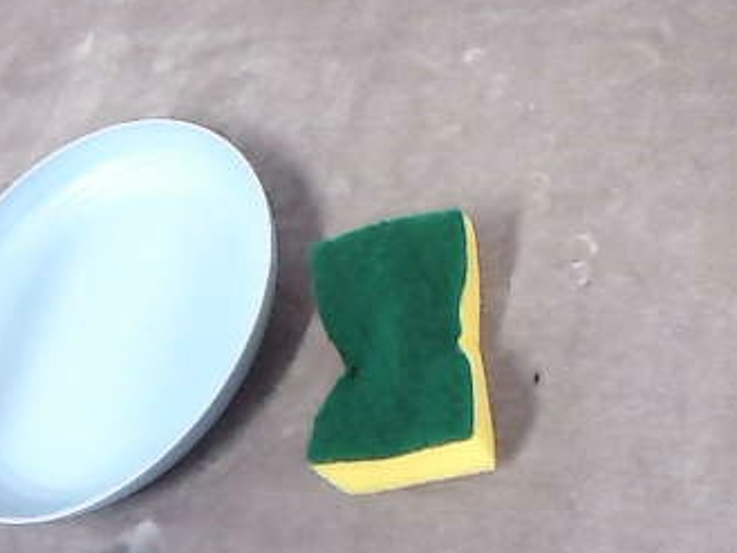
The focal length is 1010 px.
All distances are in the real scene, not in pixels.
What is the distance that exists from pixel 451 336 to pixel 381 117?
0.149 meters

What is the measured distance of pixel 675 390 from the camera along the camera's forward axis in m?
0.347

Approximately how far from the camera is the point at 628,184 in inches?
15.55

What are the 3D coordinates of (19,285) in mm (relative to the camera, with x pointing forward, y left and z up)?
(513, 169, -5)

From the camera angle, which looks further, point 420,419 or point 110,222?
point 110,222

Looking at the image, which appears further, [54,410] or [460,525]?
[54,410]

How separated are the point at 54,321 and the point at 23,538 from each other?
10.5cm

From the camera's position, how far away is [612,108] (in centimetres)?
41.6

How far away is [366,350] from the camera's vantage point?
38.3 centimetres

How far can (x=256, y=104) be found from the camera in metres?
0.520

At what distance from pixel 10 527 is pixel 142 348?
0.326 ft

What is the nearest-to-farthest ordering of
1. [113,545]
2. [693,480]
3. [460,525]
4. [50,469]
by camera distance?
[693,480]
[460,525]
[113,545]
[50,469]

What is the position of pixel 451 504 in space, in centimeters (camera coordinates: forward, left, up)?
(36.7, -3.0, -8.5)

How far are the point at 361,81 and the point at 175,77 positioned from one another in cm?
11.9

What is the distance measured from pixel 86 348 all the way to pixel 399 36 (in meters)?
0.209

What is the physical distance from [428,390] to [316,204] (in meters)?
0.144

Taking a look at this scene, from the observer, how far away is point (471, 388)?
0.350 metres

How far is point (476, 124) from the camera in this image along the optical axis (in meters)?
0.447

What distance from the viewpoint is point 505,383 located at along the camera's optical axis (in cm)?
38.0

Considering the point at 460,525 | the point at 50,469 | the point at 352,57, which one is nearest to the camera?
the point at 460,525

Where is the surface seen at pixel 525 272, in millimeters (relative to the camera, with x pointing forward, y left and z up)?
(399, -62, 2)

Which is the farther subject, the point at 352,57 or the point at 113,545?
the point at 352,57

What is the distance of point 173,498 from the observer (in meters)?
0.429
